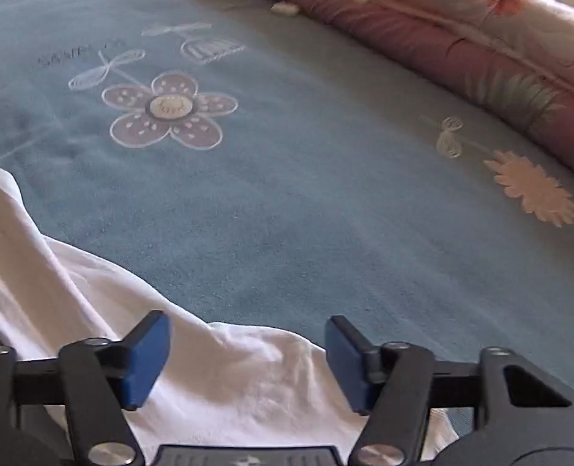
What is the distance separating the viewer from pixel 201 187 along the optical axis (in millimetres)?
420

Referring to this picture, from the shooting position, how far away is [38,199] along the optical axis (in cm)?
36.6

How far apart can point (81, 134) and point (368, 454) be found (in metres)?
0.471

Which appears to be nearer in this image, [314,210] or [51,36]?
[314,210]

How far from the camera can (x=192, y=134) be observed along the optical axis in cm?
48.0

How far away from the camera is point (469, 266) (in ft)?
1.362

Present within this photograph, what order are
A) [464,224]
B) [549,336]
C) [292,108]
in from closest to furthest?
[549,336] → [464,224] → [292,108]

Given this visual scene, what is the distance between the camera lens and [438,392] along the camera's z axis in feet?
0.281

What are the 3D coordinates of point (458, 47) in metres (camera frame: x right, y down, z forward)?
(0.297, -0.311, 0.692)

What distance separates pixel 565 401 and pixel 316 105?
1.794 feet

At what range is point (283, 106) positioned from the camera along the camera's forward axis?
55.8 centimetres

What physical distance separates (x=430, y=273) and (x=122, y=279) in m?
0.263

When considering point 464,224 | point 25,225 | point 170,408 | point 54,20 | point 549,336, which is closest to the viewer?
point 170,408

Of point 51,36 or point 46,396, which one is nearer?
point 46,396

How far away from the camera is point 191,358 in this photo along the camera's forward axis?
28.7 centimetres

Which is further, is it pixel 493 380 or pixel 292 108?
pixel 292 108

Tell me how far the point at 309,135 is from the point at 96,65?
31.5 cm

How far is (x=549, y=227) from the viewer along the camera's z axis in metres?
0.496

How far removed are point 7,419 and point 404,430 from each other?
63 millimetres

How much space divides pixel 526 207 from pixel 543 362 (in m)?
0.232

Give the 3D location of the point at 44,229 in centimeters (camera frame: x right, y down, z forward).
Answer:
(-20.2, -0.2, 34.3)

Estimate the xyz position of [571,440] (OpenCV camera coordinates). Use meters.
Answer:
(0.045, 0.032, 0.055)

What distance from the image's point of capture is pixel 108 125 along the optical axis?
0.466m
